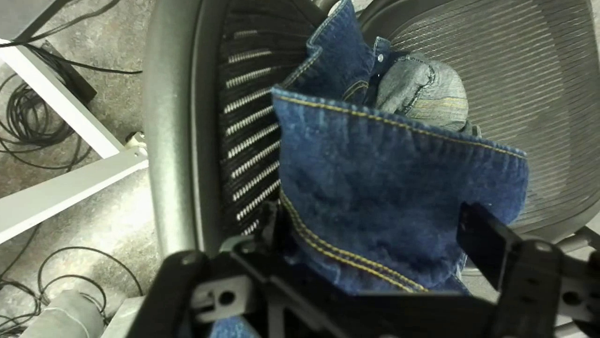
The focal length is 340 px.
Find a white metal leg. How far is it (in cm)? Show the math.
Pixel: (26, 64)
Edge pixels: (52, 108), (69, 91)
Span in the image = sqrt((69 - 52)**2 + (108 - 91)**2) = 24 px
Real span ~ 6.0 cm
Depth = focal length * real span / span in the image = 340 * 6.0 / 24 = 85.0 cm
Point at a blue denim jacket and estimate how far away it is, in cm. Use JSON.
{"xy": [369, 211], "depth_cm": 14.4}
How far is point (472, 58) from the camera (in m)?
0.613
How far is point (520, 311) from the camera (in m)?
0.079
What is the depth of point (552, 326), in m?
0.074
